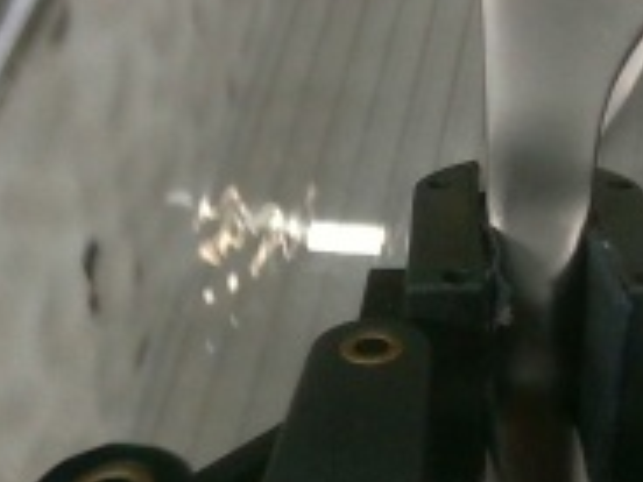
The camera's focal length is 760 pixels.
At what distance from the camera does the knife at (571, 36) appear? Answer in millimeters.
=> 85 mm.
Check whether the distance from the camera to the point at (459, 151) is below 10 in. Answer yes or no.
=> Yes.
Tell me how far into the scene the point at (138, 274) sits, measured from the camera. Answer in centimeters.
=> 18.1 cm.
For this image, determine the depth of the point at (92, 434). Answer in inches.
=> 6.9 in.
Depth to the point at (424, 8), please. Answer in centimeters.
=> 20.7 cm.
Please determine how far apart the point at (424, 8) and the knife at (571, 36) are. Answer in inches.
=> 5.1 in.
